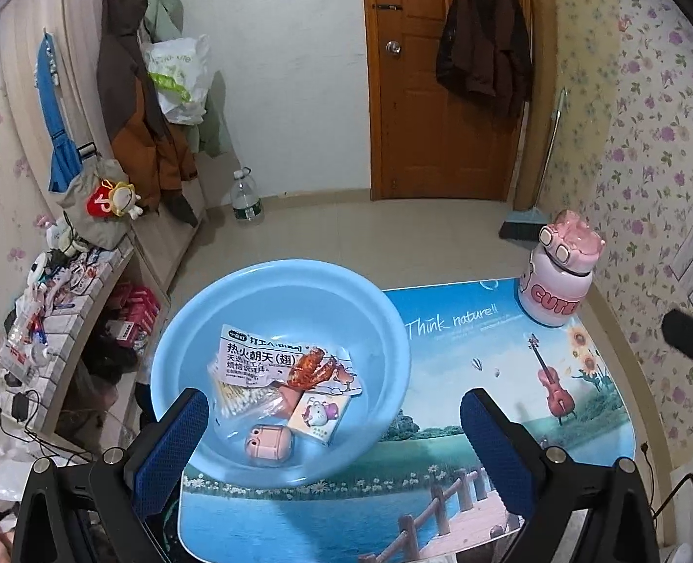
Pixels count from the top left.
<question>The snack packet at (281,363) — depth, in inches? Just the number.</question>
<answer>11.7</answer>
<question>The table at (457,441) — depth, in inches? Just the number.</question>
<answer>10.7</answer>
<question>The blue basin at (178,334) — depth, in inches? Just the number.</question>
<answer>11.4</answer>
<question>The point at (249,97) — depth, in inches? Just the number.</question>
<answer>49.4</answer>
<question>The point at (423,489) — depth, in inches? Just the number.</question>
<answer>9.3</answer>
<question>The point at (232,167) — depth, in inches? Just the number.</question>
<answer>59.5</answer>
